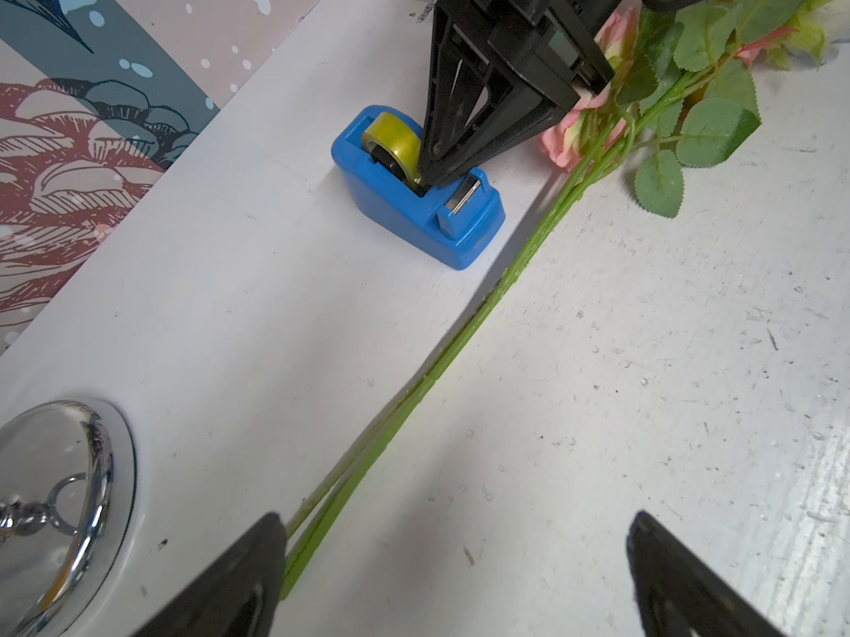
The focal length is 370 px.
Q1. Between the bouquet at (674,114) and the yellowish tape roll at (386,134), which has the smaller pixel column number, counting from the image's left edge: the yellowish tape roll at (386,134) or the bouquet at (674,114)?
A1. the yellowish tape roll

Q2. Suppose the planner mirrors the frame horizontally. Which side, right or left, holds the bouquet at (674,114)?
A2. left

